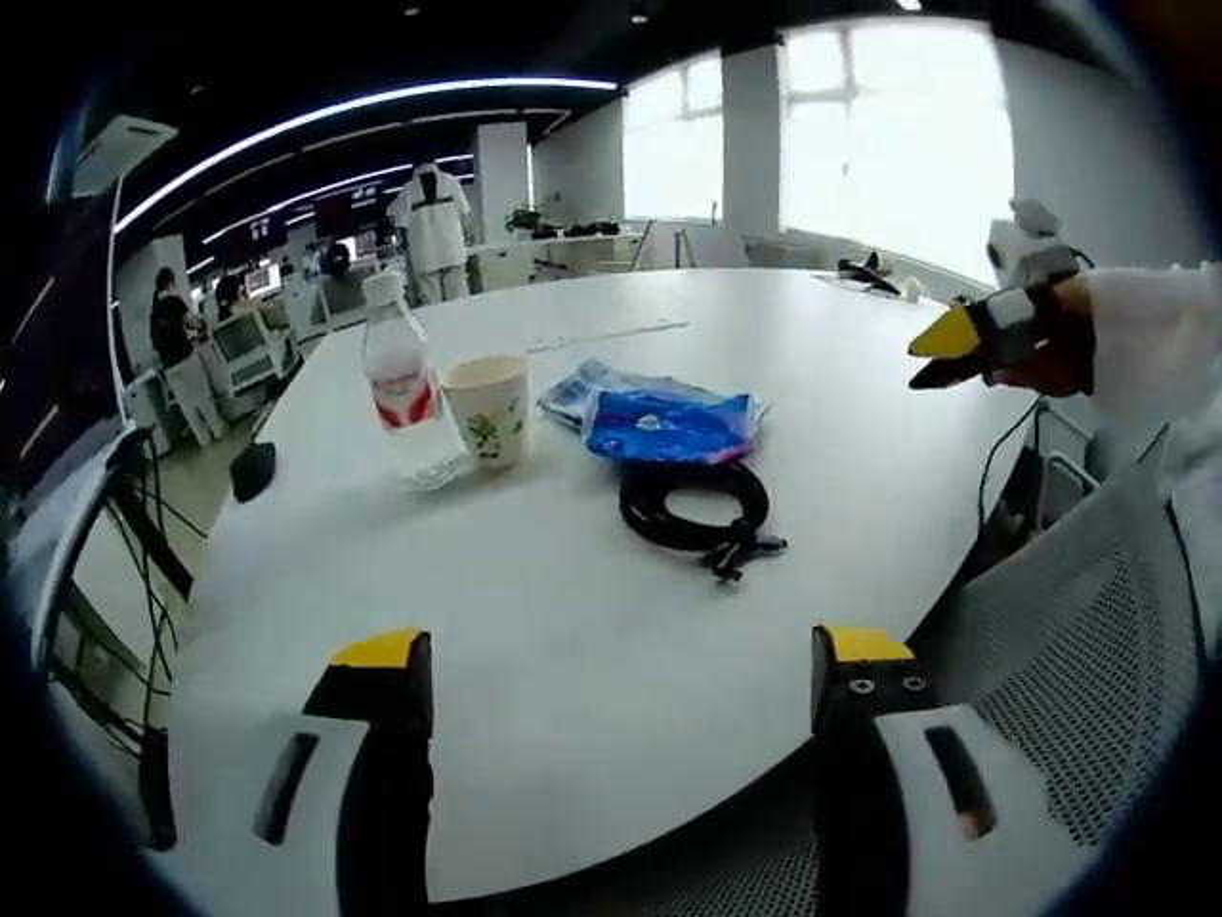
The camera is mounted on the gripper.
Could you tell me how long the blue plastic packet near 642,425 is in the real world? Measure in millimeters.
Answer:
134
